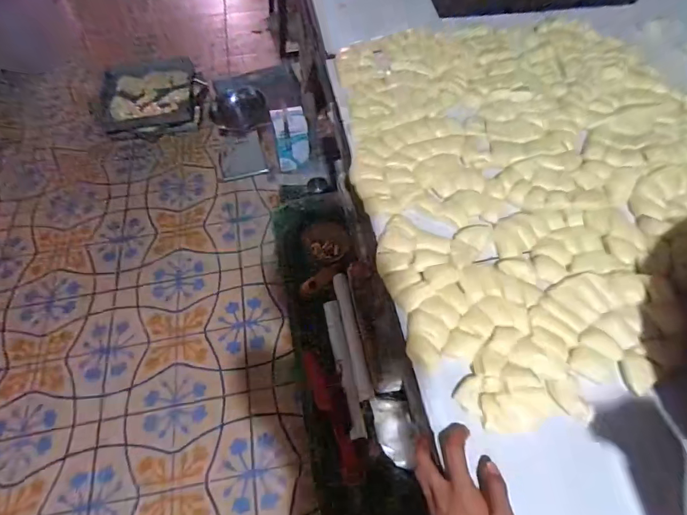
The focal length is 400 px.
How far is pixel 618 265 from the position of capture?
1.787ft

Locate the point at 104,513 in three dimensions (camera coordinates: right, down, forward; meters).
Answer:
(-0.737, 0.788, 1.244)

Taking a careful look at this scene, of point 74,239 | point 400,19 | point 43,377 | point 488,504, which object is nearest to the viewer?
point 488,504

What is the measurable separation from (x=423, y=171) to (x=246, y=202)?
1.289m

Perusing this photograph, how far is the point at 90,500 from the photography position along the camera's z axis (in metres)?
1.252

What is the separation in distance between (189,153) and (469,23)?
1425 millimetres

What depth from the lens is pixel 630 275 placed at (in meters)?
0.523

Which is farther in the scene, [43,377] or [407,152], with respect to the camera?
[43,377]

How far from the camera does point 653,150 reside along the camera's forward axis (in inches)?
25.73

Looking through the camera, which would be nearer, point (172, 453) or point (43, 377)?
point (172, 453)

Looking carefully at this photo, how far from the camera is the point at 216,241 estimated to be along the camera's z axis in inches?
66.25

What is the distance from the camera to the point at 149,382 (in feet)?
4.696

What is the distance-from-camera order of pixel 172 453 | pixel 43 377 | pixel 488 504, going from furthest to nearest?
1. pixel 43 377
2. pixel 172 453
3. pixel 488 504

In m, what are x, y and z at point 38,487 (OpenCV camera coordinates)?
(-1.004, 0.756, 1.330)

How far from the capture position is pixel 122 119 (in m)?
2.041

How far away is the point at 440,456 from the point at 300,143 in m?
1.310

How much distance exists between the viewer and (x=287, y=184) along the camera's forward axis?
1609 millimetres

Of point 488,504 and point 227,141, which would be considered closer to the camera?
point 488,504

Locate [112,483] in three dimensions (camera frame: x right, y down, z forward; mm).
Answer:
(-737, 720, 1287)

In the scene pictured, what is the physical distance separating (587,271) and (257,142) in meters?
1.552

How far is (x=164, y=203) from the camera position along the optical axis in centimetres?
174.0

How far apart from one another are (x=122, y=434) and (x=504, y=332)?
1368mm

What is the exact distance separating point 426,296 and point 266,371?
1.034 m
